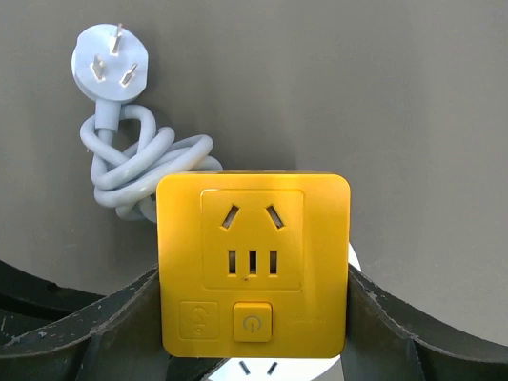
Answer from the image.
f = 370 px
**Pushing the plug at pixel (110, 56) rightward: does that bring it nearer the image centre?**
Yes.

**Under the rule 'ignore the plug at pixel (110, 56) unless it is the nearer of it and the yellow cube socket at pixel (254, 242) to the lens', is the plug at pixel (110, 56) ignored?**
Yes.

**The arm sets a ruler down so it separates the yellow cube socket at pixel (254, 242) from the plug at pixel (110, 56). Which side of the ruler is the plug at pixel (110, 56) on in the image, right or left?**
Left.

